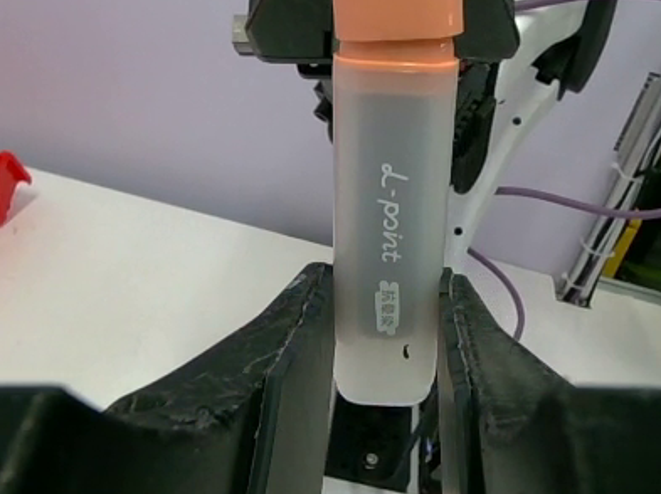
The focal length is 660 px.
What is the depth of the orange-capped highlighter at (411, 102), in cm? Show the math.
Physical size ~ 2.2 cm
Edges: (334, 104), (454, 102)
Size in pixels = sqrt((454 - 334)**2 + (104 - 102)**2) = 120 px
Depth = focal length * physical size / size in pixels = 660 * 2.2 / 120 = 12.1 cm
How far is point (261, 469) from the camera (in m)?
0.07
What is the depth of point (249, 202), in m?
0.83
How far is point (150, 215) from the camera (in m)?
0.76
